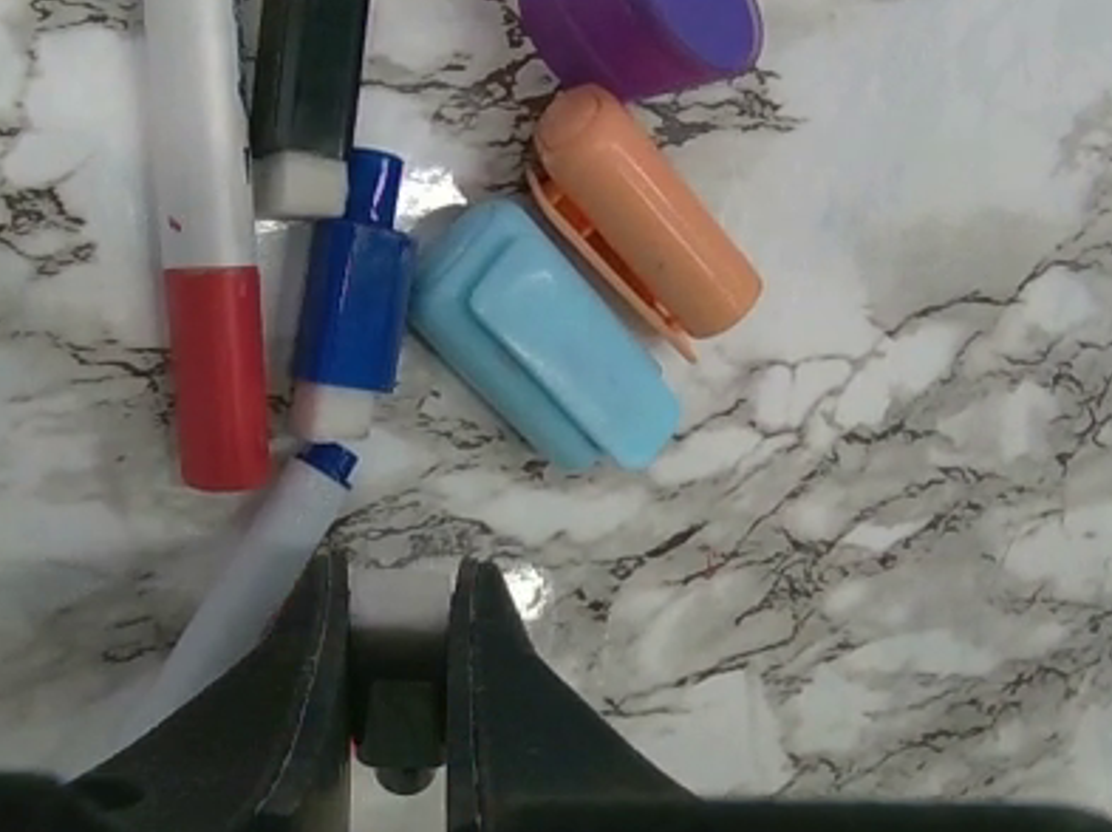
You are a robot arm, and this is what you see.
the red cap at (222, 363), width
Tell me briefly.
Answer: Edge to edge, the red cap at (222, 363) spans 1.2 centimetres.
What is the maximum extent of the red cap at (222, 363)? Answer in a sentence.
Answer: Measured along its longest side, the red cap at (222, 363) is about 3.0 centimetres.
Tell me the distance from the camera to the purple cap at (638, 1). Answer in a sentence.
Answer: From the viewpoint of this photo, the purple cap at (638, 1) is 14.7 centimetres away.
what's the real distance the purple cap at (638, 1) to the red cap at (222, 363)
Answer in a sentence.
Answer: distance from the purple cap at (638, 1) to the red cap at (222, 363) is roughly 7.3 centimetres
